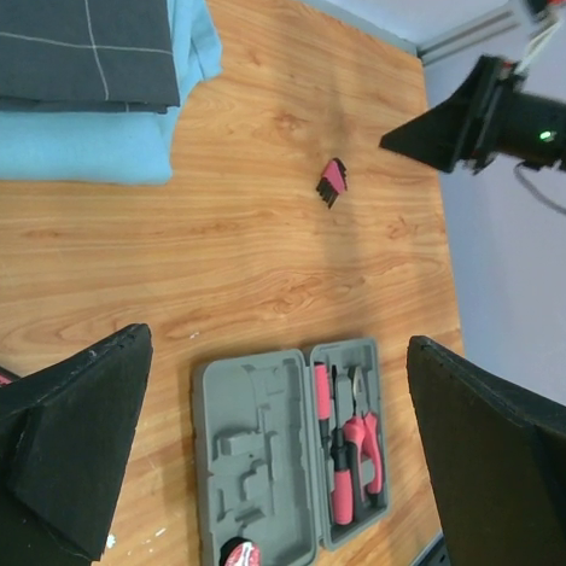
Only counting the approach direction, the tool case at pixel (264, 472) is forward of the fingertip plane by 55 mm.
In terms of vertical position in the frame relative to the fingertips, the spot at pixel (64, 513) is further down.
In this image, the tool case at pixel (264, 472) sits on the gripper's left.
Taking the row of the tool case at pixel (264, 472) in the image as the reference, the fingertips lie above it.
